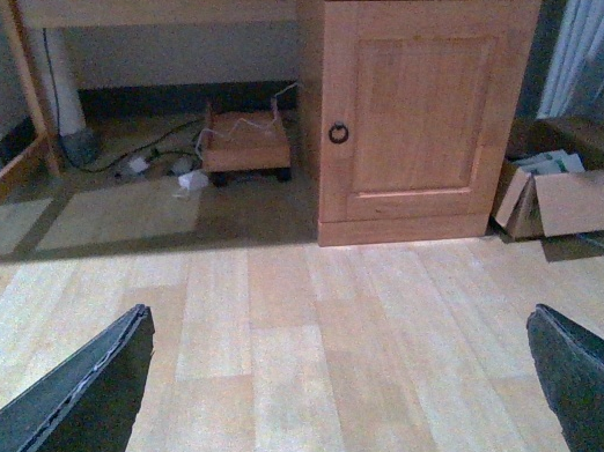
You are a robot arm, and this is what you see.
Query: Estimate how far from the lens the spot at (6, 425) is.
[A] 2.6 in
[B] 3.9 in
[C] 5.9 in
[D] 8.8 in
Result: A
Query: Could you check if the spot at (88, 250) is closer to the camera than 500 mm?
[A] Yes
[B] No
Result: B
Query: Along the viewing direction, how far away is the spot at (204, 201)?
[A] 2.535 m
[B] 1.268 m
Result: B
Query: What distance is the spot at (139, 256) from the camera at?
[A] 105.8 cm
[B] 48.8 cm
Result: A
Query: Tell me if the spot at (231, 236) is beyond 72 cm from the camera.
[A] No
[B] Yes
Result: B
